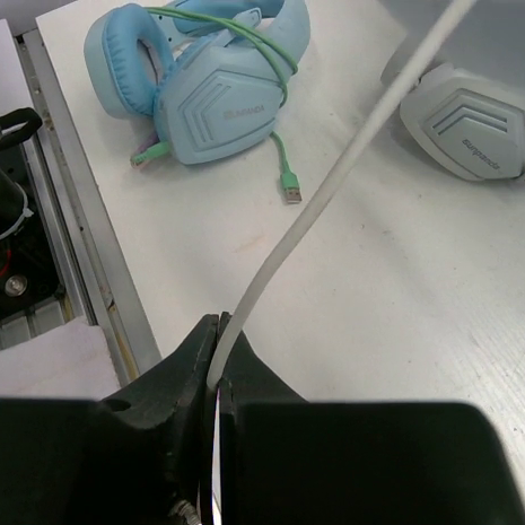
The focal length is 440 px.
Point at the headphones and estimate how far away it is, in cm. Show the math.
Position in the image: (212, 101)
Edge pixels: (92, 82), (287, 82)
Span in the image = 287 - 92 = 195 px
Physical span ≈ 15.8 cm
Distance from the camera = focal length * physical span / span in the image = 440 * 15.8 / 195 = 35.7 cm
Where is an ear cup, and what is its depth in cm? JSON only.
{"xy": [128, 27], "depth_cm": 35.2}
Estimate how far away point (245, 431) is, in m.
0.03
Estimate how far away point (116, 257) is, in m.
0.39
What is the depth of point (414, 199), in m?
0.36
